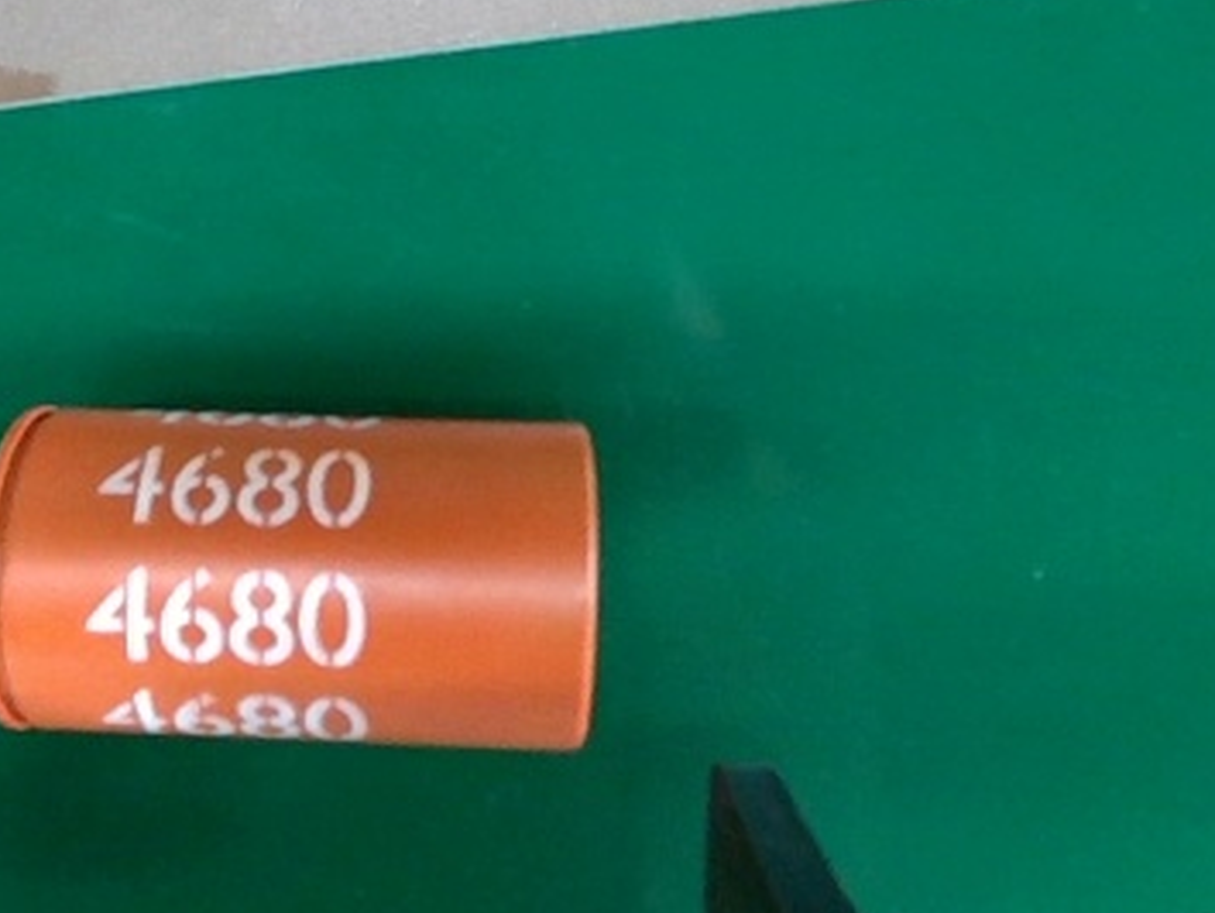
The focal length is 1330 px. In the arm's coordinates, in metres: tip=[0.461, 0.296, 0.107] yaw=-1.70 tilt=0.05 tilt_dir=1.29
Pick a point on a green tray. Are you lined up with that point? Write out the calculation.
Green tray: at (1021, 341)
Spot straight below the gripper: (359, 668)
Error right in the picture ~ 0.099 m
Error up in the picture ~ 0.050 m
Picture right, in the arm's axes = (cos(yaw), sin(yaw)) = (cos(-1.70), sin(-1.70)) = (-0.129, -0.992)
Picture up, in the arm's axes = (-sin(yaw), cos(yaw)) = (0.992, -0.129)
Move = error right * picture right + error up * picture up = 0.099 * (-0.129, -0.992) + 0.050 * (0.992, -0.129) = (0.037, -0.105) m
Target = tip + move = (0.461, 0.296) + (0.037, -0.105) = (0.498, 0.191) m
Distance to move = sqrt(0.037**2 + (-0.105)**2) = 0.111 m
Lined up (within 0.02 m)? 0.111 >= 0.02, so no
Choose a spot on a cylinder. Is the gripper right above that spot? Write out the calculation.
Cylinder: at (190, 574)
Spot straight below the gripper: (359, 668)
Error right in the picture ~ -0.015 m
Error up in the picture ~ 0.030 m
Picture right, in the arm's axes = (cos(yaw), sin(yaw)) = (cos(-1.70), sin(-1.70)) = (-0.129, -0.992)
Picture up, in the arm's axes = (-sin(yaw), cos(yaw)) = (0.992, -0.129)
Move = error right * picture right + error up * picture up = -0.015 * (-0.129, -0.992) + 0.030 * (0.992, -0.129) = (0.032, 0.011) m
Target = tip + move = (0.461, 0.296) + (0.032, 0.011) = (0.493, 0.307) m
Distance to move = sqrt(0.032**2 + 0.011**2) = 0.034 m
Lined up (within 0.02 m)? 0.034 >= 0.02, so no
